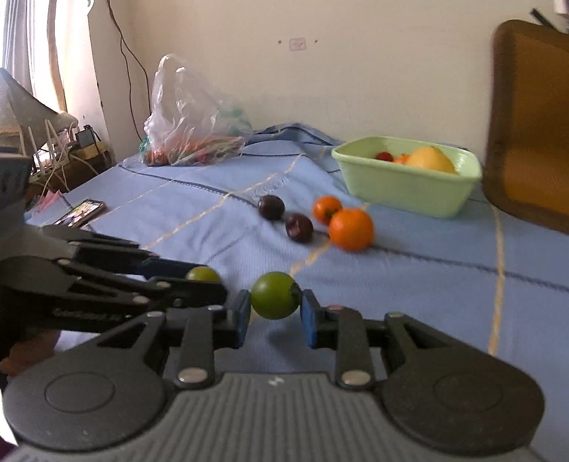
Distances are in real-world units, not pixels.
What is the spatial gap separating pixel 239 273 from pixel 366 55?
406 millimetres

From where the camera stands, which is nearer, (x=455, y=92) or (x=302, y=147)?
(x=455, y=92)

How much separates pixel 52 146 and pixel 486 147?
1068 mm

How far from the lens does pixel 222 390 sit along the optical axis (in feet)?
0.169

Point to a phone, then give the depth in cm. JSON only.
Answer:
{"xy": [83, 212], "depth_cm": 34.8}

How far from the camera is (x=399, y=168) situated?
24.5 cm

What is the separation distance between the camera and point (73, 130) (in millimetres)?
647

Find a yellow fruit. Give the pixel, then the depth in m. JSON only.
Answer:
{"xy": [429, 160], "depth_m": 0.262}

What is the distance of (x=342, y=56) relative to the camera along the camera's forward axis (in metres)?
0.401

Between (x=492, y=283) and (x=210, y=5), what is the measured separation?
2.285 feet

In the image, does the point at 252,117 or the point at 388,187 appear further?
the point at 252,117

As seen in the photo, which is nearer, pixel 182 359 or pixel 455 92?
pixel 182 359

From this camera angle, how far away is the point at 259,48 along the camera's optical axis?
1.531 ft

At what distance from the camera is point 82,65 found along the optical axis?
56.7cm

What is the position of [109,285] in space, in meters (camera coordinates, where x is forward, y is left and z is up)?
(0.119, 0.089, -0.028)

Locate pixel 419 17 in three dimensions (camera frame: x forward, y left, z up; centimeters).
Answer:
(29.2, -21.5, 33.0)

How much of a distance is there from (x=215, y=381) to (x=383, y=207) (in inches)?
10.53

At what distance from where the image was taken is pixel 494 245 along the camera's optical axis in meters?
0.206

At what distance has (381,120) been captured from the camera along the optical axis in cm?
43.1
